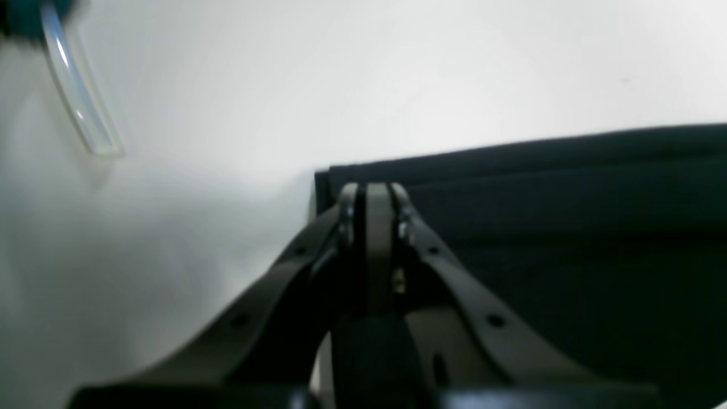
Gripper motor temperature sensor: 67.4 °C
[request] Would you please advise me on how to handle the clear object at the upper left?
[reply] Hold it gently but securely, as it looks slim and could slip or be damaged if squeezed hard.
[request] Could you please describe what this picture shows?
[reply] A dark gripper reaches over a folded piece of black material on a pale surface, with a clear, narrow object at the upper left.
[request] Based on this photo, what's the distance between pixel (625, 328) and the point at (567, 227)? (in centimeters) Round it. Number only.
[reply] 6
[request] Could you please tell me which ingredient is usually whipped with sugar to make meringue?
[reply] Egg whites
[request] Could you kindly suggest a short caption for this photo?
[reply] A robot gripper poised over dark material on a pale surface.
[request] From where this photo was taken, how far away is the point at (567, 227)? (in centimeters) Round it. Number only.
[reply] 17
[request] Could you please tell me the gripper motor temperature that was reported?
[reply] 67.4 °C
